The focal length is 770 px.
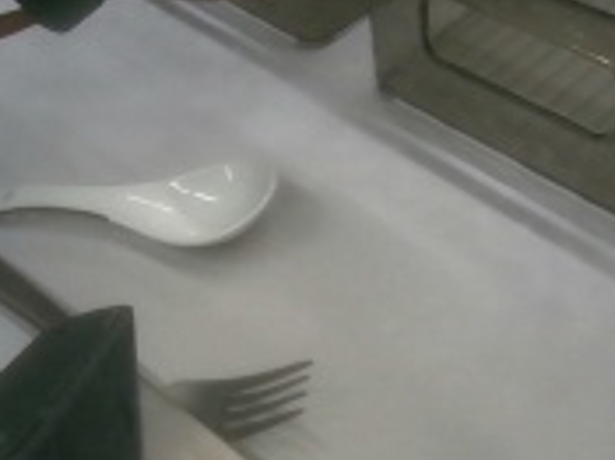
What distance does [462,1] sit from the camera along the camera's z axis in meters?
0.27

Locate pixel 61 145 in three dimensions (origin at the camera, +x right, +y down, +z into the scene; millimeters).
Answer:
(-109, -37, 345)

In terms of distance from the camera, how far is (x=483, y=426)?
22.8 cm

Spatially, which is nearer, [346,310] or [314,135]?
[346,310]

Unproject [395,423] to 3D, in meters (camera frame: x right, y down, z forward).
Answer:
(0.027, 0.060, 0.233)

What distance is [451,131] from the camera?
317 mm

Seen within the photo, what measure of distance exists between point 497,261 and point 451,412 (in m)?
0.06

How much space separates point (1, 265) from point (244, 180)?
0.10m

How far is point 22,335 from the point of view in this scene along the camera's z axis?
276 millimetres

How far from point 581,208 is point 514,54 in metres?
0.09

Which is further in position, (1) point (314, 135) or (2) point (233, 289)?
(1) point (314, 135)

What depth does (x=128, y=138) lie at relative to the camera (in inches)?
13.46

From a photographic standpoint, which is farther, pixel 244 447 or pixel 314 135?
pixel 314 135

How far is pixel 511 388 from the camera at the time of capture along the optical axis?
23.6cm

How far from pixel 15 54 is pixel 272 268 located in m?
0.20

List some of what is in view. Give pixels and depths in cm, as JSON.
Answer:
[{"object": "fork", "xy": [230, 395], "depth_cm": 24.5}]

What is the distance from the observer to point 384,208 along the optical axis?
0.965ft

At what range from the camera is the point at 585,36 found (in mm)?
237
